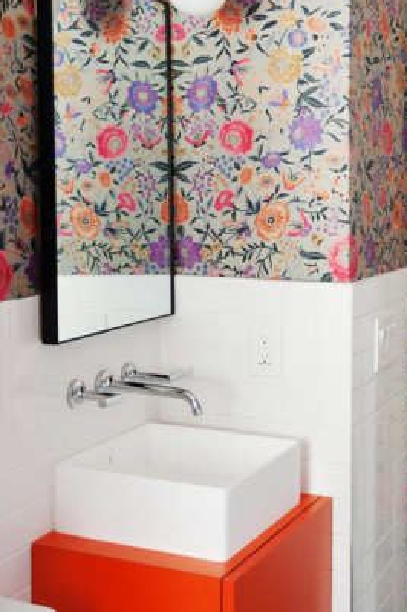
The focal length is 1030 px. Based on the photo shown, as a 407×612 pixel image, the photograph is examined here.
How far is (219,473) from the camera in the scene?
89.7 inches

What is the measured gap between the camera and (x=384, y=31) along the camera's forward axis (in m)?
2.36

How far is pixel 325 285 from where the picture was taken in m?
2.20

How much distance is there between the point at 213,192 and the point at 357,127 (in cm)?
36

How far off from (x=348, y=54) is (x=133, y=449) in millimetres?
977

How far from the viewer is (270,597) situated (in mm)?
1935

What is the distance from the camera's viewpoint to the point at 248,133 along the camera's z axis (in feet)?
7.44

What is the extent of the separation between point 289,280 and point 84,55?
657mm

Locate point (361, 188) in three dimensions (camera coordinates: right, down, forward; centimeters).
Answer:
(35, -26, 224)

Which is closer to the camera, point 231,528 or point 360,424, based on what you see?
point 231,528

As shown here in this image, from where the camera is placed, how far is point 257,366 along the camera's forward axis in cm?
231

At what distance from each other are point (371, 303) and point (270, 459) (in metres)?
0.46

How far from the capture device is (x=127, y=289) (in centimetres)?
218

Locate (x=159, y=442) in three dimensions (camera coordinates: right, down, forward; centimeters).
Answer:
(-10, 31, 235)

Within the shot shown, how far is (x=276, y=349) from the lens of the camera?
2279mm

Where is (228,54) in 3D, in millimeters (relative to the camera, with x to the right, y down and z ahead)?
(57, -566, 2269)

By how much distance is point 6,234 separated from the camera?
6.10 feet

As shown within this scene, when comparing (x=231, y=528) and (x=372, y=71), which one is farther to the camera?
(x=372, y=71)

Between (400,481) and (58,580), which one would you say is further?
(400,481)

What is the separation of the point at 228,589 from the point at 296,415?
0.56 m

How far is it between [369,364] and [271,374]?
22 cm
